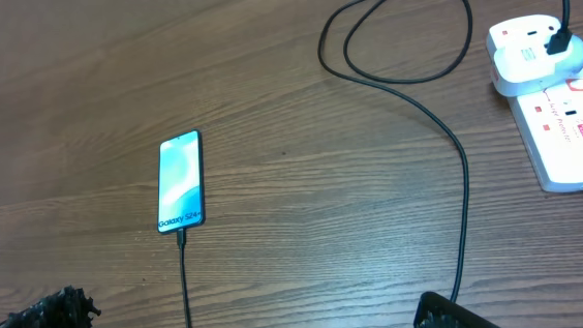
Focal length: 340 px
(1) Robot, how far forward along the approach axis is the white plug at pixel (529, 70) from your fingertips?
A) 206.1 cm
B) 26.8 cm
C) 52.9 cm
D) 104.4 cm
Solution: B)
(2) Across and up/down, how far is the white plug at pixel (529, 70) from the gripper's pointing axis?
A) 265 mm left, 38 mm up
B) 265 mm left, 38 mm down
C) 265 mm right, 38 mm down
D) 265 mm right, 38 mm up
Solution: D)
